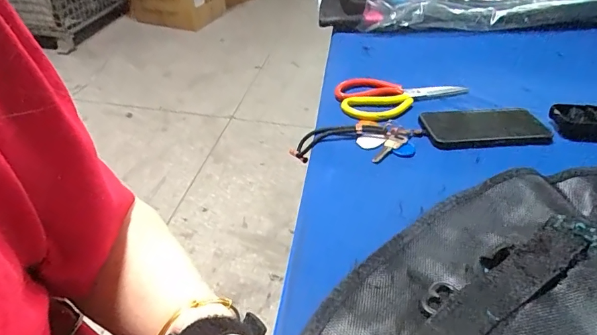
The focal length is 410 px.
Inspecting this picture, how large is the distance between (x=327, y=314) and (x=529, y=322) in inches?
6.45

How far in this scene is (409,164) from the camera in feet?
1.687

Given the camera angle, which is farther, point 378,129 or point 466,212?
point 378,129

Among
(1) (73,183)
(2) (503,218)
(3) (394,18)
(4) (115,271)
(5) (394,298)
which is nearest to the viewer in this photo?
(1) (73,183)

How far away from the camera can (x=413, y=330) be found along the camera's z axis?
1.065 feet

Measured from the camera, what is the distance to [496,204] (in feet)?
1.449

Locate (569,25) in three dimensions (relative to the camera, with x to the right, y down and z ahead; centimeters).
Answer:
(62.0, -32.7, 94.0)

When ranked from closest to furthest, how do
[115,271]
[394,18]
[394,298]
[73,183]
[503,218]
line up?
[73,183] < [115,271] < [394,298] < [503,218] < [394,18]

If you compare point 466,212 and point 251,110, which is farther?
point 251,110

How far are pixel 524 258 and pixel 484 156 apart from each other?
0.595 feet

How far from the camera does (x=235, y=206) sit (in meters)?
1.551

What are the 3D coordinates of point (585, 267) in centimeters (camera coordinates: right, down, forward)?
(25.5, 8.9, 36.4)

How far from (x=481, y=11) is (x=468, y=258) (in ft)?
2.259

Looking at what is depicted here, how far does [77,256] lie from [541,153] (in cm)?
54.5

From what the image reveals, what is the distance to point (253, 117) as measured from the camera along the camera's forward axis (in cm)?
201.9

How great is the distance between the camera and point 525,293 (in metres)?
0.351

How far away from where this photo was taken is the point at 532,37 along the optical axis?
34.21 inches

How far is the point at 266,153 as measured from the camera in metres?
1.842

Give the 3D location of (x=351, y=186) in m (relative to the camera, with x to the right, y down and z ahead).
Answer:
(0.063, 0.023, 0.484)

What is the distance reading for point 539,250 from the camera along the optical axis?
37.6cm

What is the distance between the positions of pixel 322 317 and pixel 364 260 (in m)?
0.074

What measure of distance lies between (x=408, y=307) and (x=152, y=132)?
68.43 inches
